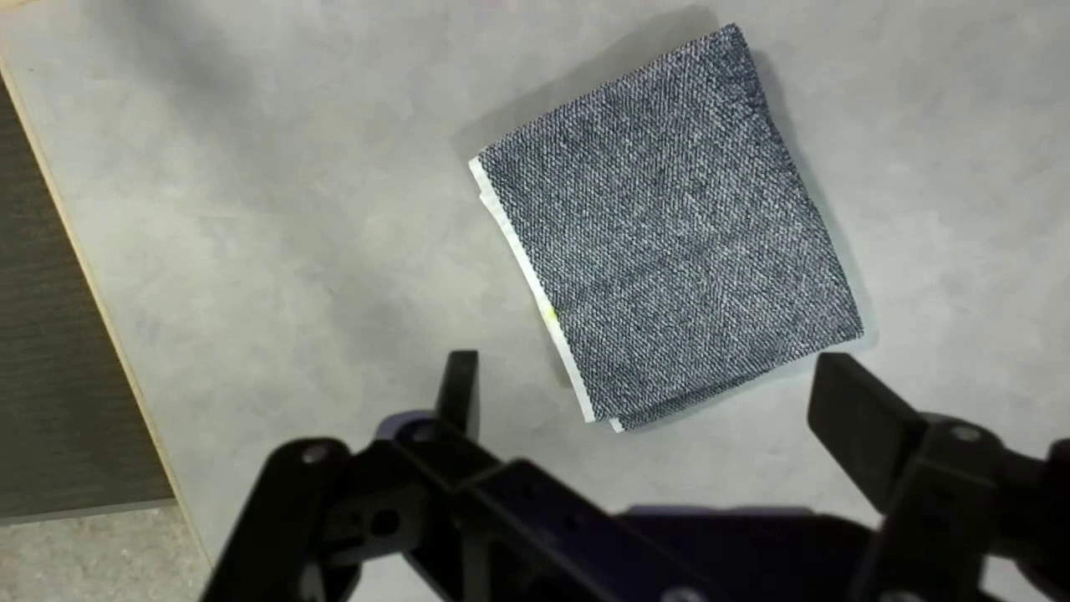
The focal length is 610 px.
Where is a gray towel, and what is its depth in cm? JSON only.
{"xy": [644, 197], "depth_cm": 43.1}
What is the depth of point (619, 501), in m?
0.560
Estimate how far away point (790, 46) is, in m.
0.428
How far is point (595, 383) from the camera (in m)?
0.470
